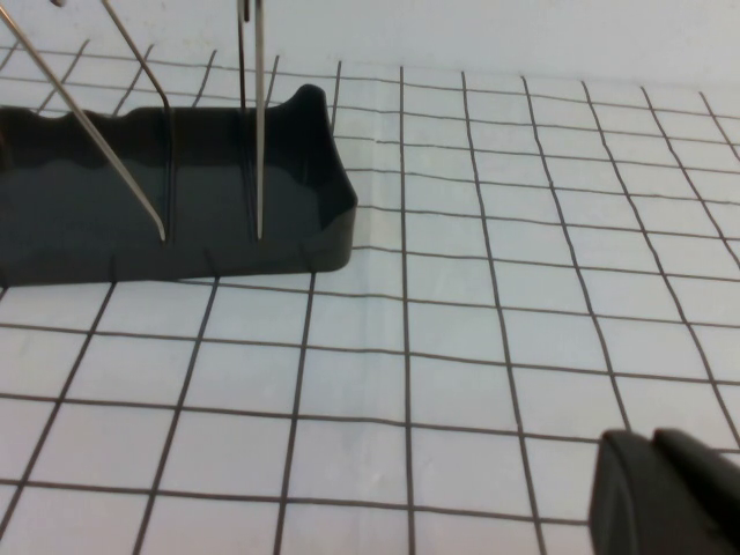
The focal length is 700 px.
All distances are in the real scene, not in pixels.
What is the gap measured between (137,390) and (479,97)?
349mm

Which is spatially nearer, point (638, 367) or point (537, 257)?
point (638, 367)

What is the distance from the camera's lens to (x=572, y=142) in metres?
0.50

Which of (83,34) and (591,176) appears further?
(83,34)

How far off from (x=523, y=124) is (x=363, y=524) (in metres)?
0.34

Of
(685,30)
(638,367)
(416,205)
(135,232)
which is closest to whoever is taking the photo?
(638,367)

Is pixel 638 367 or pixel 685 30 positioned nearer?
pixel 638 367

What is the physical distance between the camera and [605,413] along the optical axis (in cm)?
31.9

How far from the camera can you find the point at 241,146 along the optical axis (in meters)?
0.45

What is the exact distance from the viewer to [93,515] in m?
0.26

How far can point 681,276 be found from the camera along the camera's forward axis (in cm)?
39.7

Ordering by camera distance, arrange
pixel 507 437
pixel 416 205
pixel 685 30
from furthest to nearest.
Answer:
pixel 685 30 → pixel 416 205 → pixel 507 437

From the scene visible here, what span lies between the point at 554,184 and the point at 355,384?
0.715 feet

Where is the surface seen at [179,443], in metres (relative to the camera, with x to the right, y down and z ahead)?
(-0.077, 0.061, 0.287)

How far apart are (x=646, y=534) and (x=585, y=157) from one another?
43.4 centimetres

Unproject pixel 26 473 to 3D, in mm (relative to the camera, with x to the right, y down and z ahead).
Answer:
(-131, 69, 271)

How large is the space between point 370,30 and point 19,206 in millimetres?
292

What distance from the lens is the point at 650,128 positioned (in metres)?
0.52

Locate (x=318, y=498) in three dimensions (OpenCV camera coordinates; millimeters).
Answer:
(-19, 80, 274)

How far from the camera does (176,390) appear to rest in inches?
12.05

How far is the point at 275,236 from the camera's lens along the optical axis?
1.283 feet

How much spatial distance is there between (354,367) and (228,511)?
8.9 centimetres

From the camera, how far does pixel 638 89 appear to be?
1.852 ft
